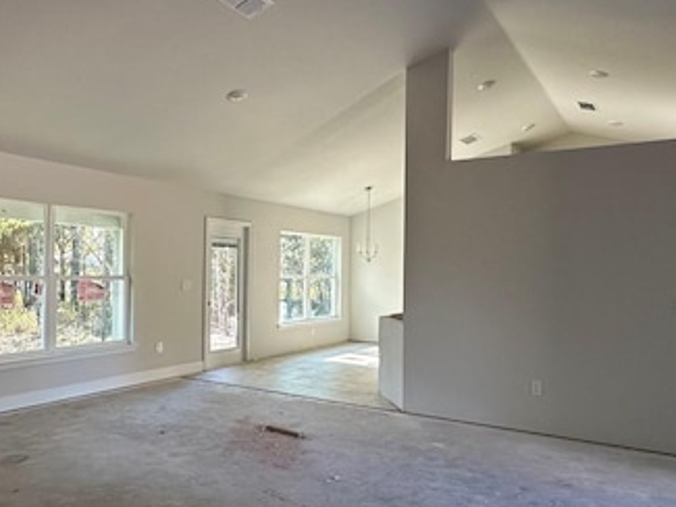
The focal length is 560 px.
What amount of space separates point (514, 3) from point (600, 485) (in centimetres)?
338

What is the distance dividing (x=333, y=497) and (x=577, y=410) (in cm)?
231

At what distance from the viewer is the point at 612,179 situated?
4338 millimetres

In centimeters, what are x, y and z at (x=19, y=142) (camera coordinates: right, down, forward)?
(-283, -98, 520)

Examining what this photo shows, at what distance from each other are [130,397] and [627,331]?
15.8 feet

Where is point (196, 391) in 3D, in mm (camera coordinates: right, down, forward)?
(-1534, 1538, 6194)

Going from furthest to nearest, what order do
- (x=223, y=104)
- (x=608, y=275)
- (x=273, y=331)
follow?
(x=273, y=331), (x=223, y=104), (x=608, y=275)

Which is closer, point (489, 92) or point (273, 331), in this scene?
point (489, 92)

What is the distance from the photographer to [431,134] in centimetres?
526

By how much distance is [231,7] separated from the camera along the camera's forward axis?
3952mm

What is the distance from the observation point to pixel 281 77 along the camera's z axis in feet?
16.5

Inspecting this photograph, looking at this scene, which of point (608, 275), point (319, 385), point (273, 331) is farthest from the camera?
point (273, 331)

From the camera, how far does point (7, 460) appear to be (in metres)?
3.98

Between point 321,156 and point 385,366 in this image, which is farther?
point 321,156

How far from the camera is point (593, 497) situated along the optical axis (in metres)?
3.24

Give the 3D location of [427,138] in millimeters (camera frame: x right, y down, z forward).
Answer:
(867, -1083, 5277)

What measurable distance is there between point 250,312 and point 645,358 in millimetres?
5499

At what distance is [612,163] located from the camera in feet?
14.3

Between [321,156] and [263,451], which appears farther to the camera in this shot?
[321,156]

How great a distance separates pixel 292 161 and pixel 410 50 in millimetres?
2546

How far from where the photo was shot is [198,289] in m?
7.45

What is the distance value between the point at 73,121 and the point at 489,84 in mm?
4040

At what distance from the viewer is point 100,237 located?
6417 millimetres
